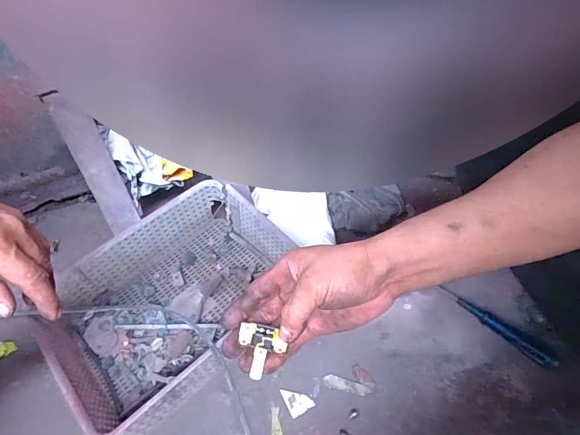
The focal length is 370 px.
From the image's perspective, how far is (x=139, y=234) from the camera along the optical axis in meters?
0.625

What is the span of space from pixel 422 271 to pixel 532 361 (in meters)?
0.350

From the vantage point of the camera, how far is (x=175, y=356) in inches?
22.00

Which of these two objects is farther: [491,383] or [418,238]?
[491,383]

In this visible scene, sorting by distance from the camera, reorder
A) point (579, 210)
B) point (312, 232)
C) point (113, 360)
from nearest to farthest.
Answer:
point (579, 210) < point (113, 360) < point (312, 232)

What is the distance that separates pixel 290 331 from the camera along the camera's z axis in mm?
312

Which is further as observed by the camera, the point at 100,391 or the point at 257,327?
the point at 100,391

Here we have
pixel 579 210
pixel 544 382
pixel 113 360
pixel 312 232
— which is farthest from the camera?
pixel 312 232

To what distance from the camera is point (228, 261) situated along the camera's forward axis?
0.667m

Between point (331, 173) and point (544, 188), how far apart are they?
0.523 metres

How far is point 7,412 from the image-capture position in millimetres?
542

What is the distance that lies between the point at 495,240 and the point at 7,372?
0.705 m

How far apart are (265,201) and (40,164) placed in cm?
52.1

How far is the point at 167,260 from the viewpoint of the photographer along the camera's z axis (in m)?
0.671

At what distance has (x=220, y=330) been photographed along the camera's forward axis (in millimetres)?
568

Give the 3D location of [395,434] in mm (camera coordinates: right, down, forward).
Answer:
(138, 285, 486)

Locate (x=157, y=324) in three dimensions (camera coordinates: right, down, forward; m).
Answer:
(-0.212, 0.170, 0.590)

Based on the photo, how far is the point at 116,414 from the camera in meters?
0.516

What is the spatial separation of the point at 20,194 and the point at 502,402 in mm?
972

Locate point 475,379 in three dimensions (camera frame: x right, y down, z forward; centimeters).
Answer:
(25.9, 22.6, 51.8)

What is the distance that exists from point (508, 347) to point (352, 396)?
0.235m

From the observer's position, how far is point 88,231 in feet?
2.528
